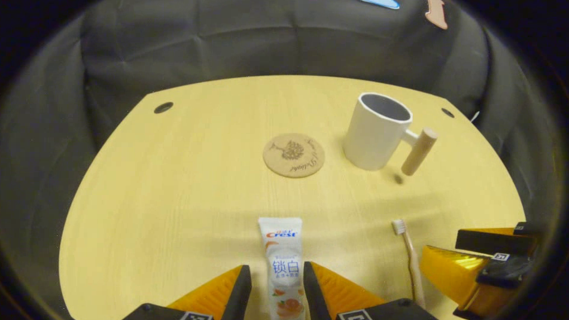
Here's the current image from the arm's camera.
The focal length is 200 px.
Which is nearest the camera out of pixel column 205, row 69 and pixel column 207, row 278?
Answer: pixel column 207, row 278
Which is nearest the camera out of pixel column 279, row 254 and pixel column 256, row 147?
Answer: pixel column 279, row 254
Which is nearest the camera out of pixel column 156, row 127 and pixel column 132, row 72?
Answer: pixel column 156, row 127
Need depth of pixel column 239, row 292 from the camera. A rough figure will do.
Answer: 0.09 m
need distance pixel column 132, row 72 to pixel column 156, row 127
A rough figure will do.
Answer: 0.55 m
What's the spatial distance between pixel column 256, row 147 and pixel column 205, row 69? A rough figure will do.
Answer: 0.55 m
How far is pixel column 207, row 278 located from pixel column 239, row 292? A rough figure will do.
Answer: 0.09 m
